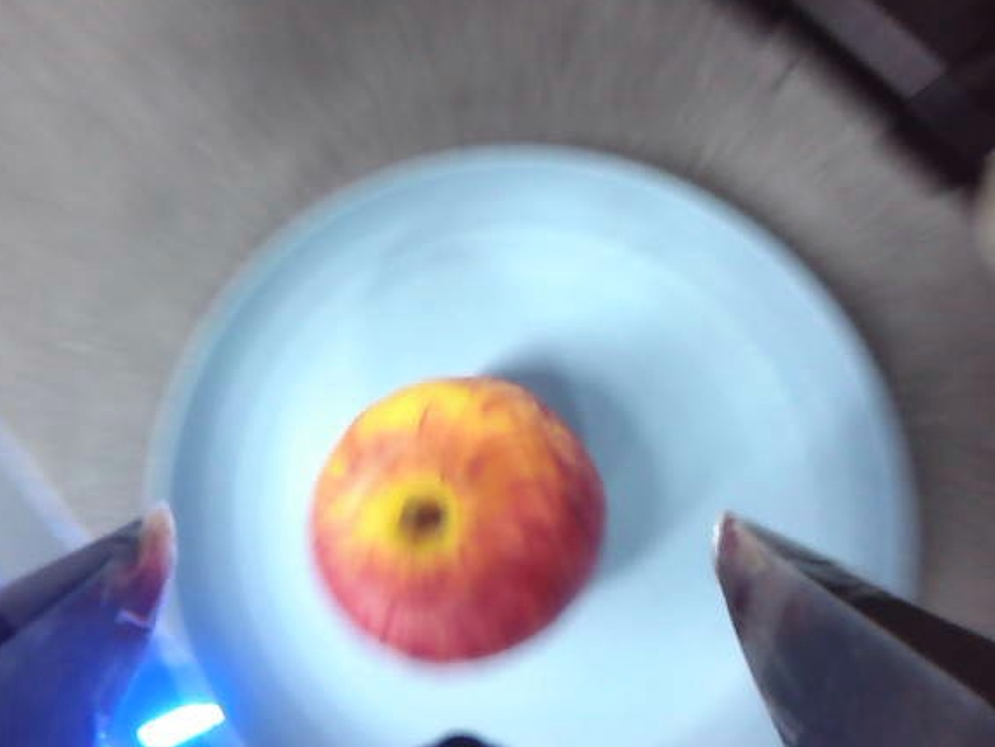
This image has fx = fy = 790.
Measured across, the apple seen at (460, 506) comes to 7 centimeters.
Out of the plate seen at (581, 277) and the apple seen at (460, 506), closest to the camera is the apple.
In the real scene, the plate seen at (581, 277) and the apple seen at (460, 506) are separated by 9 centimeters, point to point.
